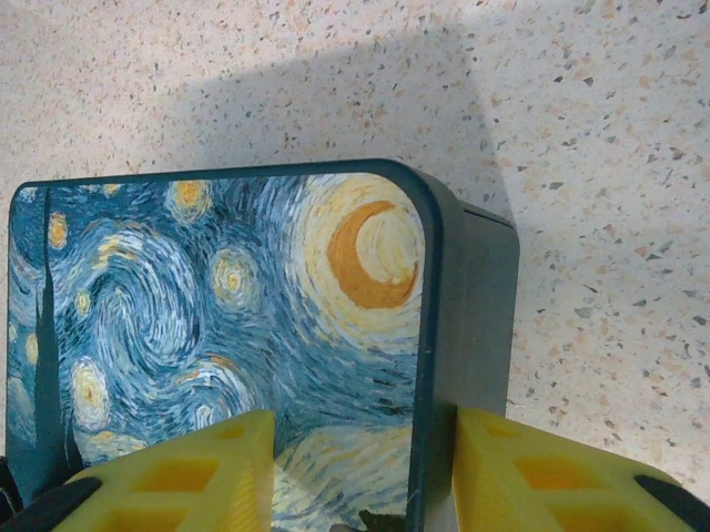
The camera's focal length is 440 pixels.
How far away does the surface at [247, 359] sit from the point where this was shot? 0.101m
What's the depth to the surface at [56, 62]? 0.296m
How far is the surface at [105, 293] from the surface at [12, 331]? 0.065m
Which is further into the scene, the surface at [588, 326] or the surface at [367, 229]? the surface at [588, 326]
Give me the range from the camera to the surface at [105, 293]. 0.130m
